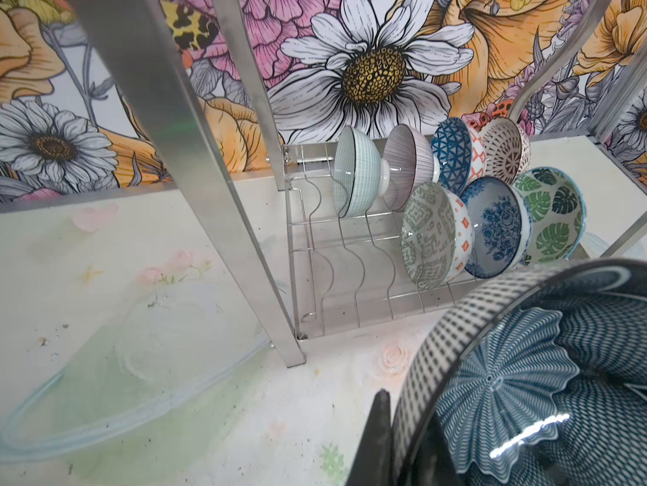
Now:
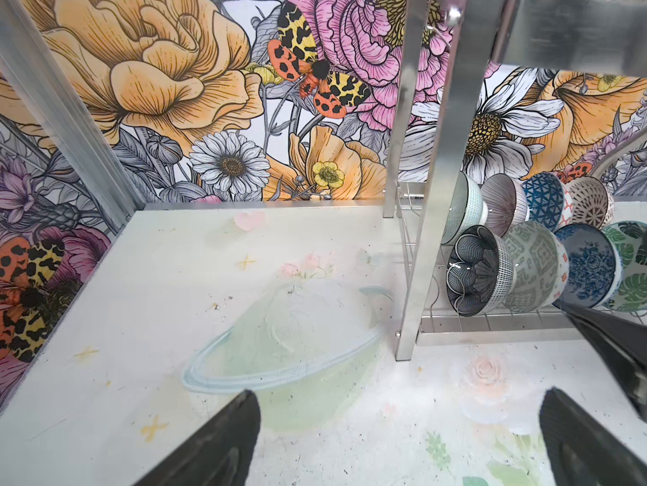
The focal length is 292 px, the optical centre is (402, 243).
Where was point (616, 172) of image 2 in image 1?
[542, 107]
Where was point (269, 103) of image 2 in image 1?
[68, 53]
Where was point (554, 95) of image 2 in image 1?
[461, 19]
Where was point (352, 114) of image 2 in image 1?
[202, 62]
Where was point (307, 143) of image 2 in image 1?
hidden
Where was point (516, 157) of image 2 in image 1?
[430, 100]
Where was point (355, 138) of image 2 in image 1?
[218, 94]
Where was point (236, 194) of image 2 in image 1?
[78, 183]
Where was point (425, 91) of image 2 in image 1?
[294, 23]
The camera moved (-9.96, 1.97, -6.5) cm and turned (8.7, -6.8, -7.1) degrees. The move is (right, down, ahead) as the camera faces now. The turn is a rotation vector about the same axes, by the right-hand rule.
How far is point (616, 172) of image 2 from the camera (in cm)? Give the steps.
Match in image 1: (542, 107)
Lens distortion: small, but non-square pixels can throw off triangulation
Depth by eye ≈ 68.3 cm
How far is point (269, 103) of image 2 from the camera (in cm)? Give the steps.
Match in image 1: (68, 53)
Lens distortion: small, but non-square pixels can throw off triangulation
Depth by eye ≈ 46.8 cm
